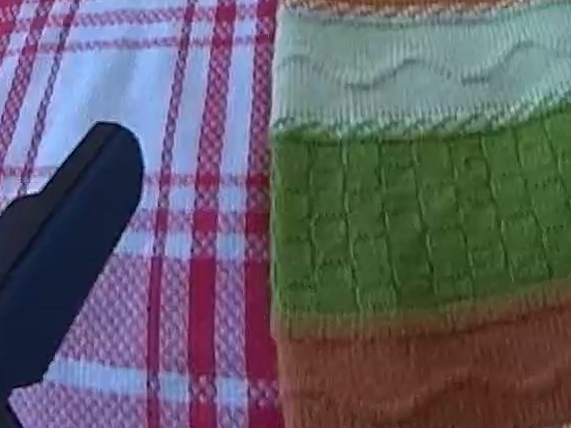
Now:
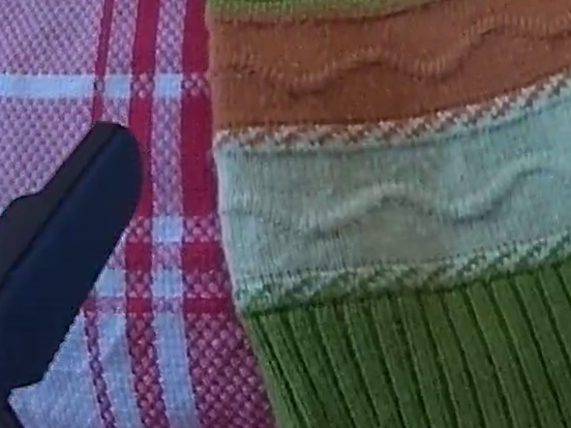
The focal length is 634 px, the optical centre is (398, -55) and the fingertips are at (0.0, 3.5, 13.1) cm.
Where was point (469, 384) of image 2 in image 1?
out of view
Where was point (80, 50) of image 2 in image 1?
[126, 338]
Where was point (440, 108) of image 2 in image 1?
[534, 426]
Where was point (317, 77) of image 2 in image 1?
[402, 404]
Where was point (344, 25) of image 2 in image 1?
[431, 341]
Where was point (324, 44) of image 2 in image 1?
[409, 366]
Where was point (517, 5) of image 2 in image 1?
out of view
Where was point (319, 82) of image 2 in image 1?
[405, 410]
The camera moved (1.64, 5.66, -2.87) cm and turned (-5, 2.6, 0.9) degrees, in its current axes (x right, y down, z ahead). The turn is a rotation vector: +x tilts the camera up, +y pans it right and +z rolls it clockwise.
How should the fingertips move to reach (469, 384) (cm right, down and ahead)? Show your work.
Same point in image 1: out of view, so can't triangulate
Estimated depth ≈ 10.3 cm
Right of the camera ≈ 1.4 cm
Down from the camera ≈ 8.7 cm
From the fingertips = (right, down, depth) - fingertips = (1.4, 8.7, 10.3) - (0.0, 3.5, 13.1) = (1.4, 5.2, -2.8) cm
Is that point where the fingertips would close? no
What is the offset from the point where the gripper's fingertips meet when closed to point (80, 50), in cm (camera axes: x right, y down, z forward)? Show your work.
Same point in image 1: (126, 338)
Lens distortion: too large to triangulate
Estimated depth ≈ 15.4 cm
Right of the camera ≈ -8.6 cm
Down from the camera ≈ 2.8 cm
From the fingertips = (right, down, depth) - fingertips = (-8.6, 2.8, 15.4) - (0.0, 3.5, 13.1) = (-8.6, -0.7, 2.3) cm
Is that point where the fingertips would close? no
